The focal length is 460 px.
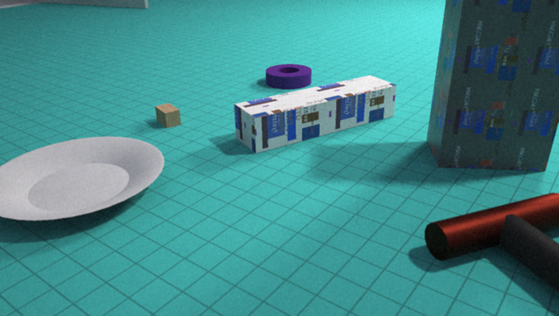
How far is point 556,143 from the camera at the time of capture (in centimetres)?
48.5

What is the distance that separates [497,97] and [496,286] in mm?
182

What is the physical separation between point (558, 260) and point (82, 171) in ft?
1.296

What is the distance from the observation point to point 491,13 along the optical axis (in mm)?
373

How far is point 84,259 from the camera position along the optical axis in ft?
1.073

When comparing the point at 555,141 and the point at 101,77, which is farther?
the point at 101,77

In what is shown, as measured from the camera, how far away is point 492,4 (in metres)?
0.370

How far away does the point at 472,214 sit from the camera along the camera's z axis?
0.323 metres

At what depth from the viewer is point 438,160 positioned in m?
0.437

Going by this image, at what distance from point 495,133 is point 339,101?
0.533ft

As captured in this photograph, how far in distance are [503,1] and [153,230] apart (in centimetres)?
33.2

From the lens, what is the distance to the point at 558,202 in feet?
1.103

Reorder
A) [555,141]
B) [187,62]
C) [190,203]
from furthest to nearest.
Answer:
[187,62]
[555,141]
[190,203]

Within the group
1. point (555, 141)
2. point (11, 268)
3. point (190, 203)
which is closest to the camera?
point (11, 268)

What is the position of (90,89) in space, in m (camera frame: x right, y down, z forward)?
(-0.280, -0.102, 0.679)

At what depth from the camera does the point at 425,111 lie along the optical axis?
573 millimetres

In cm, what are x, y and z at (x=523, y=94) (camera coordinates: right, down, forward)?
(21.2, -5.5, 40.0)

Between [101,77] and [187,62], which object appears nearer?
[101,77]

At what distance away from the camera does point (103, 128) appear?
54.5 cm

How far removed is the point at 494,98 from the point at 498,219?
0.436ft

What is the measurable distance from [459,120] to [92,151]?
35.6 centimetres

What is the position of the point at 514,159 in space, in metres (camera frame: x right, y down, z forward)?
(0.219, 0.002, 0.428)
